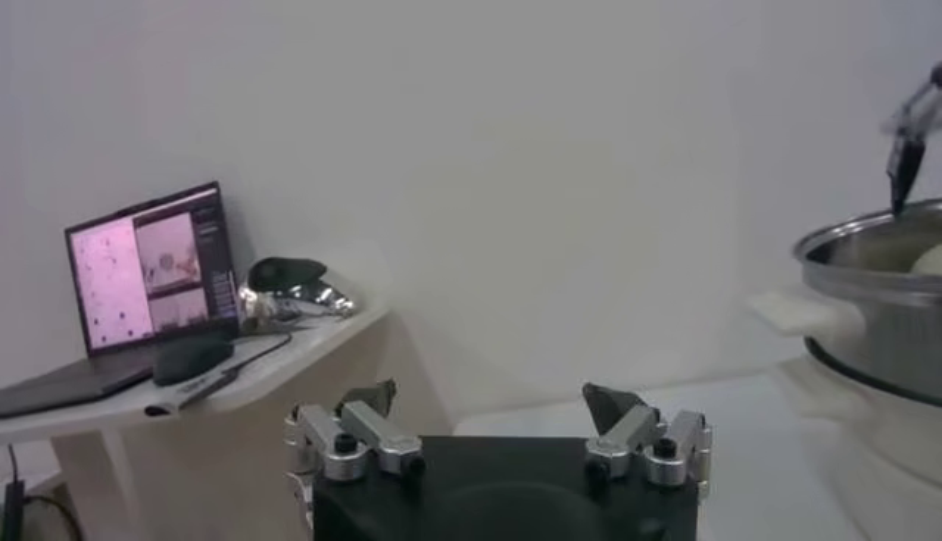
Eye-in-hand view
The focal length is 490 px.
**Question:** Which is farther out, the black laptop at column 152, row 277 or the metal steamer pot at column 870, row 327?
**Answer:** the black laptop

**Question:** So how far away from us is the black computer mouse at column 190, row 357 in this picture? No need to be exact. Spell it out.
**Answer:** fifty-eight centimetres

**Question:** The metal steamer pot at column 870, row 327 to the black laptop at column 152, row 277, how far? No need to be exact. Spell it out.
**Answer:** one hundred one centimetres

